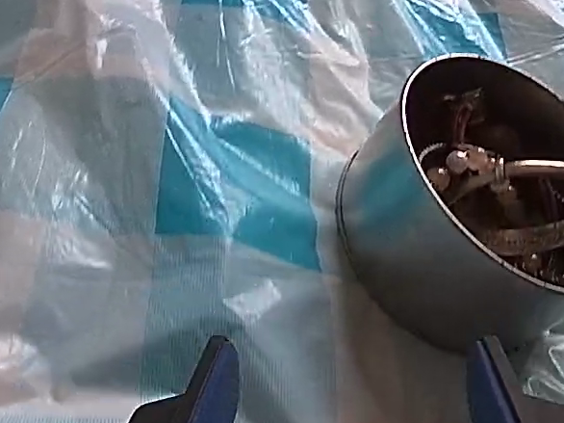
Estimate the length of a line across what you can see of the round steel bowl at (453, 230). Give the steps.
True size ≈ 8.3 cm
Edges: (396, 107), (563, 317)
Size in pixels = √((563 - 396)² + (317 - 107)²) = 268 px
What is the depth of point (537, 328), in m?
0.186
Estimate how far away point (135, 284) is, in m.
0.152
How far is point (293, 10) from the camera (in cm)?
24.7
